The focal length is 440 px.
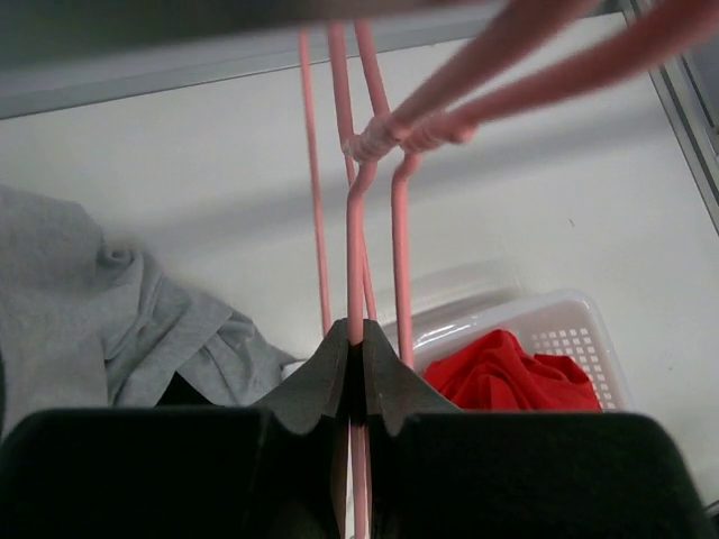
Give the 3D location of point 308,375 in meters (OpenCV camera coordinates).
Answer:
(-0.011, 0.021, 0.094)

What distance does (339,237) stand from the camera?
1.727 feet

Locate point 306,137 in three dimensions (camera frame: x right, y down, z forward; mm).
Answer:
(-68, -169, 536)

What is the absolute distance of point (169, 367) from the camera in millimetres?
400

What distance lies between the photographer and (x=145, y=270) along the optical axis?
43.4 centimetres

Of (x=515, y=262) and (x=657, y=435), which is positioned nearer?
(x=657, y=435)

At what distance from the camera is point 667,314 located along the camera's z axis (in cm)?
61.0

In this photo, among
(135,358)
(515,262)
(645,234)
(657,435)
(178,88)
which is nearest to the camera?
(657,435)

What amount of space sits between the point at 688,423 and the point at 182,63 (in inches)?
31.41

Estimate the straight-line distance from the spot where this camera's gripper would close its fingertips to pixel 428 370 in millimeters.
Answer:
364

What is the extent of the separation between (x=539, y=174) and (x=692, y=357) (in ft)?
1.095

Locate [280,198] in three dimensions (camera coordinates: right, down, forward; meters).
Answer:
(-0.096, -0.092, 0.518)

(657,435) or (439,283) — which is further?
(439,283)

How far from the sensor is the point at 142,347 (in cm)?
39.4

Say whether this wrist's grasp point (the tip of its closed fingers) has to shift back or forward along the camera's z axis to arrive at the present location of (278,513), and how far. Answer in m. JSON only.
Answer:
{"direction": "back", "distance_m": 0.112}

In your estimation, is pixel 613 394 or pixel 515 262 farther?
pixel 515 262

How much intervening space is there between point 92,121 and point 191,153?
110mm

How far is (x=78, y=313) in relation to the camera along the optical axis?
28.9cm

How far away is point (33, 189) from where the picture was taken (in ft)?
1.516

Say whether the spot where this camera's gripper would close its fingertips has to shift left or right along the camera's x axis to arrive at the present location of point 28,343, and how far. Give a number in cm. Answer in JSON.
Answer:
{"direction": "left", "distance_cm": 18.5}

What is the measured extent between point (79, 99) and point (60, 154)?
0.228 feet

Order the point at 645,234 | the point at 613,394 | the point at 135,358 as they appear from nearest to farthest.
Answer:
the point at 135,358
the point at 613,394
the point at 645,234

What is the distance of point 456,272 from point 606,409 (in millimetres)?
223

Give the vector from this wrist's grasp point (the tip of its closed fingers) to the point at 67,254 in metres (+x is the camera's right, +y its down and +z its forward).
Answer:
(-0.216, -0.033, 0.173)

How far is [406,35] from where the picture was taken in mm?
592

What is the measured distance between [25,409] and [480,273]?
1.540 ft

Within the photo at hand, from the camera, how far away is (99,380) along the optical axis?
32.2 centimetres
